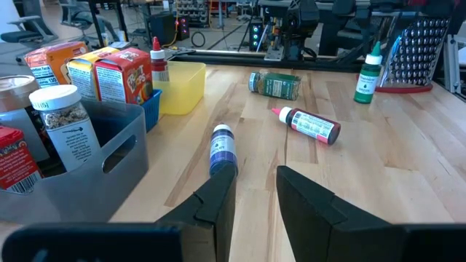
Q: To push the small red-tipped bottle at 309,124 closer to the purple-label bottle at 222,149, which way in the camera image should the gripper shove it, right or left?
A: left
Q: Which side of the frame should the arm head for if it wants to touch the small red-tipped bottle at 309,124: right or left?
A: right
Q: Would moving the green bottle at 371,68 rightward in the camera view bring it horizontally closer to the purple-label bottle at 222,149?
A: no
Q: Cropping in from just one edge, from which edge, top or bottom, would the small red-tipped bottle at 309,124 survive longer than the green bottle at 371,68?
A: top
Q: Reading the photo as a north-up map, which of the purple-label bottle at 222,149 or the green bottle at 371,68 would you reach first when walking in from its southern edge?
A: the purple-label bottle
